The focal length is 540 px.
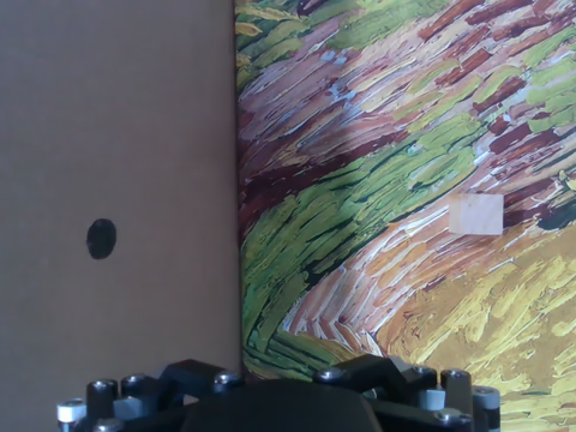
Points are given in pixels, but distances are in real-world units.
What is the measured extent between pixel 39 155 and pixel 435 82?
298mm

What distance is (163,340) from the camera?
337mm

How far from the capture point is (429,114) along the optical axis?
42.6 cm

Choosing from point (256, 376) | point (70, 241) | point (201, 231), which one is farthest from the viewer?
point (256, 376)

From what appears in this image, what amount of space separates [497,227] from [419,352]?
11.5cm

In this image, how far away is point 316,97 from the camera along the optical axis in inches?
16.68

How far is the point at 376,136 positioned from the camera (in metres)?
0.43

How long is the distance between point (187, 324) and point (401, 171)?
20.0 cm

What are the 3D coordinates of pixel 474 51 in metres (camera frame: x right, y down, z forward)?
(0.147, -0.130, 0.426)

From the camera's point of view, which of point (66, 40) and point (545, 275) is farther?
point (545, 275)

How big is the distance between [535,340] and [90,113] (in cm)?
36.4

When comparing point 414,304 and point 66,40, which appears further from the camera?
point 414,304

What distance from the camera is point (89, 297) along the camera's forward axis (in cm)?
28.3

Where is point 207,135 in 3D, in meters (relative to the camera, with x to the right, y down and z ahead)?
(-0.058, -0.058, 0.387)

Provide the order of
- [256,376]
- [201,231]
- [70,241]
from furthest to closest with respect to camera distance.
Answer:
[256,376]
[201,231]
[70,241]

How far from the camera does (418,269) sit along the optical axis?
42.6 centimetres

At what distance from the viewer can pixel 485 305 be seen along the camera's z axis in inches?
16.81

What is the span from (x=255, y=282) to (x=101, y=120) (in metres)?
0.18

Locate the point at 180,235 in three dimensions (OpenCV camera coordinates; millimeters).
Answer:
(-71, 13, 356)

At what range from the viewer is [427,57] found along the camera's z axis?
42.5cm

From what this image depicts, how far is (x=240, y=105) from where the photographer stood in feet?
1.38

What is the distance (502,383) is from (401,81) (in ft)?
0.82

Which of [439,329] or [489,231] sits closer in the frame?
[489,231]
